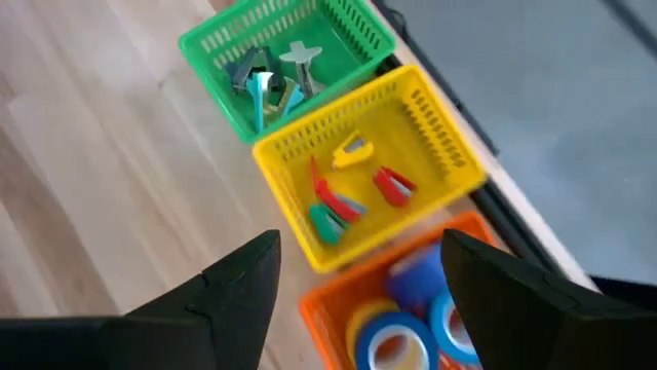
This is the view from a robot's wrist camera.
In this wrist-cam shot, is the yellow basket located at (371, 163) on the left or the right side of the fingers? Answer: Hmm, right.
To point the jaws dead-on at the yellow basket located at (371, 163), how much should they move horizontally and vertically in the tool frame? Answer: It's 2.3 cm to the right and 3.6 cm down.
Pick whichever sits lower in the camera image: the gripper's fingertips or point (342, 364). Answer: Point (342, 364) is lower in the camera image.
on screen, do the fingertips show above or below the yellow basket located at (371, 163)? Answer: In the image, the fingertips are below the yellow basket located at (371, 163).
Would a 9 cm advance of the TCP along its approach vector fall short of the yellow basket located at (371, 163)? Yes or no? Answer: yes
